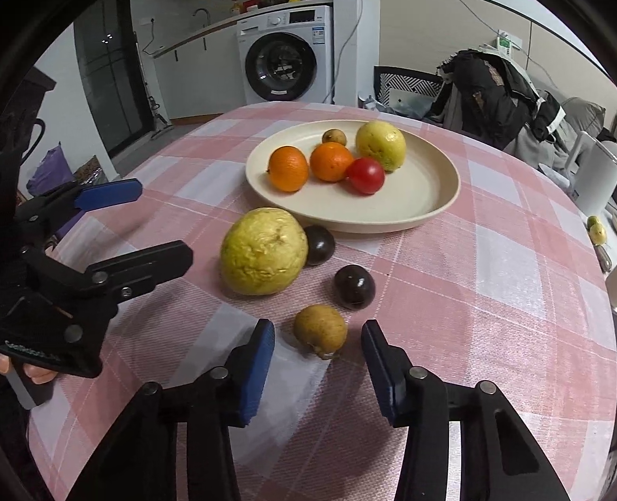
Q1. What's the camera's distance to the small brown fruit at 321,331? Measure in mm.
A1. The small brown fruit at 321,331 sits about 105 mm away.

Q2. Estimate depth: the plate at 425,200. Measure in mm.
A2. That's 190 mm.

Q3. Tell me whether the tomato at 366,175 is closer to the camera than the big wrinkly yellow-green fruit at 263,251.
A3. No

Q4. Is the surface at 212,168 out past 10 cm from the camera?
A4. Yes

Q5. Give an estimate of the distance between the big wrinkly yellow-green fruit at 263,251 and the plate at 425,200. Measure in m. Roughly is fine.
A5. That's roughly 0.15 m.

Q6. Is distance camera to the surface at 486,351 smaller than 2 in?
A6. No

